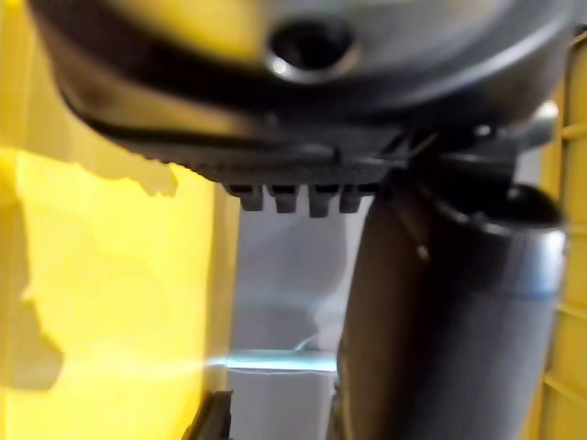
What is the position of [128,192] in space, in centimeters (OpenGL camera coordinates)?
(-11.4, 2.8, -17.5)

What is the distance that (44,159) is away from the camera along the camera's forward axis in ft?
0.361

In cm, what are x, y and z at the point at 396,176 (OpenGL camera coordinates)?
(2.0, 1.3, -6.1)

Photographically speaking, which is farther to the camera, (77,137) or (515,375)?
(77,137)

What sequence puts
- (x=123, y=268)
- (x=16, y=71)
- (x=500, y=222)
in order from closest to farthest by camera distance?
1. (x=500, y=222)
2. (x=16, y=71)
3. (x=123, y=268)

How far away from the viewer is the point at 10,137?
95mm

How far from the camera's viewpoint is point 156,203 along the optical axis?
0.213m

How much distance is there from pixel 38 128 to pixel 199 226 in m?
0.223

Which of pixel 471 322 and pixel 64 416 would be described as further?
pixel 64 416

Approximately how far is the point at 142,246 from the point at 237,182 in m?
0.150

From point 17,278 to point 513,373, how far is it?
0.505ft

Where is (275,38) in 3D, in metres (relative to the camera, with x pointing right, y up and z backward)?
(-0.005, 0.030, -0.042)

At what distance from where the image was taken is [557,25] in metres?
0.040

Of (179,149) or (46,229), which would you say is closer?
(179,149)

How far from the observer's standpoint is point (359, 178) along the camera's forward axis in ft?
0.237

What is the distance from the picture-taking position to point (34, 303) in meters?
0.109

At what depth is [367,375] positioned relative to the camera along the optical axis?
0.218 ft

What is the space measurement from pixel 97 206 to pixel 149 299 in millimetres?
93

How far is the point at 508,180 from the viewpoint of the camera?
0.051 meters

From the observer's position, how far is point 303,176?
0.238 ft

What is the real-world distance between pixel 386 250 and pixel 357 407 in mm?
44

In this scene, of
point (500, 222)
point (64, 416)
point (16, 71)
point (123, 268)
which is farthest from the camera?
point (123, 268)

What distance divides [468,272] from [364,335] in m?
0.033
